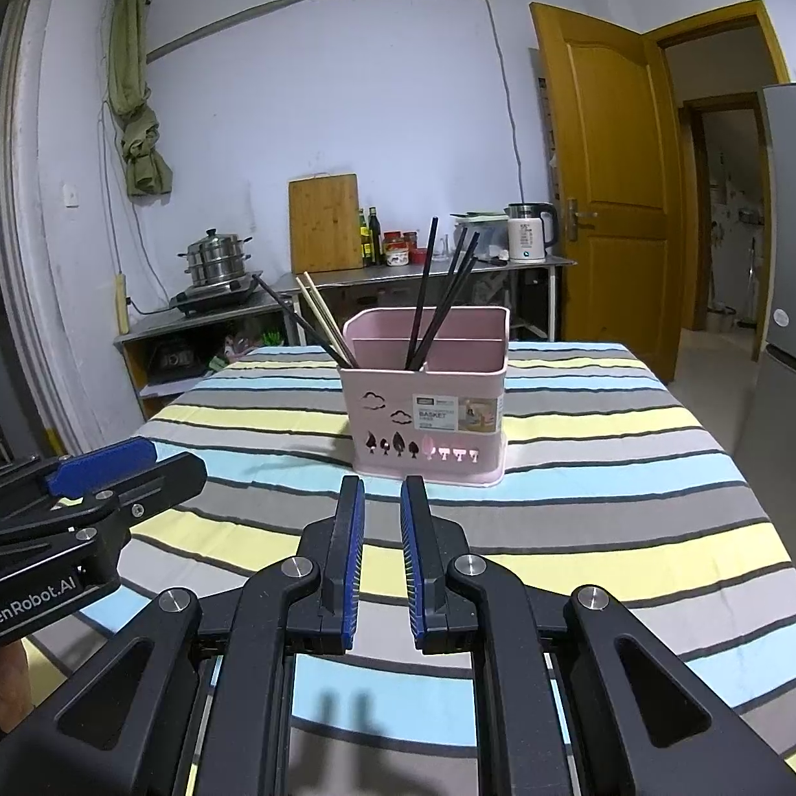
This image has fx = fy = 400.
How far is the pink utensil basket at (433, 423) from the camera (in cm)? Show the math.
Actual size ≈ 13.7 cm
Edges: (343, 392), (502, 396)
Size in the image = √((502 - 343)² + (396 - 392)²) = 159 px
Distance = focal length × actual size / size in the image = 400 × 13.7 / 159 = 34.5 cm
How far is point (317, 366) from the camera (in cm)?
66.9
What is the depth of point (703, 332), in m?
2.455
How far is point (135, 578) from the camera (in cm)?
26.5
